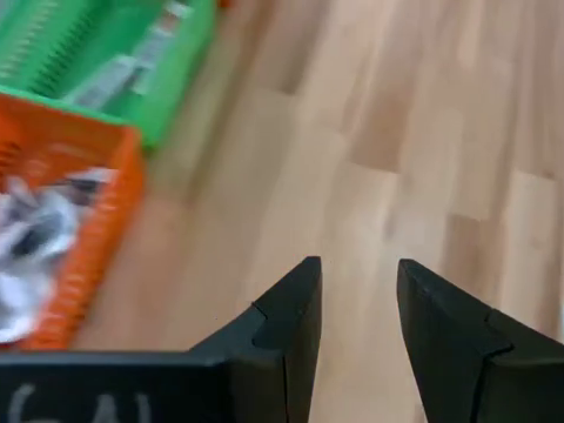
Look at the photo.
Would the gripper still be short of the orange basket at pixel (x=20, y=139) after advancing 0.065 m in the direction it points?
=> Yes.
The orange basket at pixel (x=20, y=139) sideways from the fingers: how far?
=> Left by 0.224 m.
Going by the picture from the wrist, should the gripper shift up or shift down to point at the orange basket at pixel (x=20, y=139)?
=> Up.
